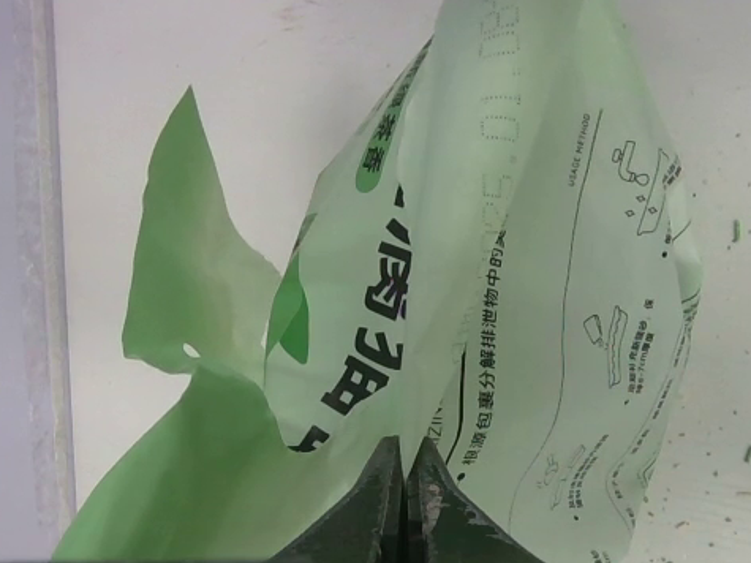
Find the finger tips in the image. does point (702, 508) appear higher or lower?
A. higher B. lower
B
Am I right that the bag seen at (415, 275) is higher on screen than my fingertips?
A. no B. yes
B
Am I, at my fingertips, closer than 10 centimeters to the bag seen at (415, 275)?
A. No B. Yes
B
